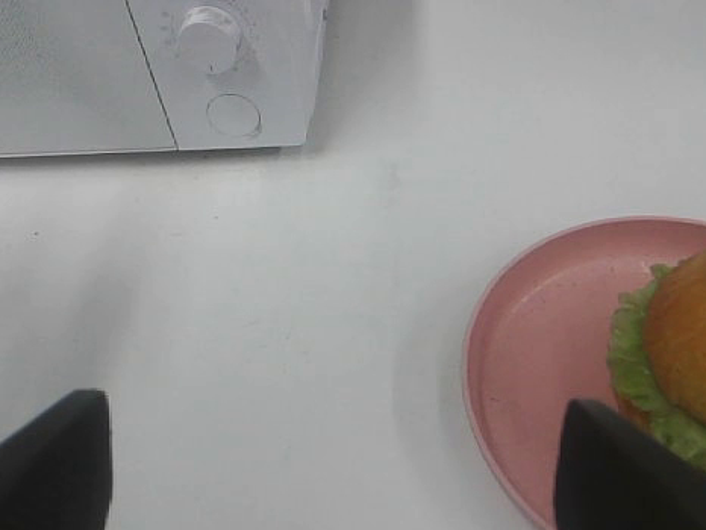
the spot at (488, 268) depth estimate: 44.9 centimetres
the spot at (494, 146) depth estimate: 51.7 centimetres
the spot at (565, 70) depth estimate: 56.3 centimetres
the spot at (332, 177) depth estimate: 51.2 centimetres
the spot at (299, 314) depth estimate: 44.1 centimetres
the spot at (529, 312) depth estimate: 41.3 centimetres
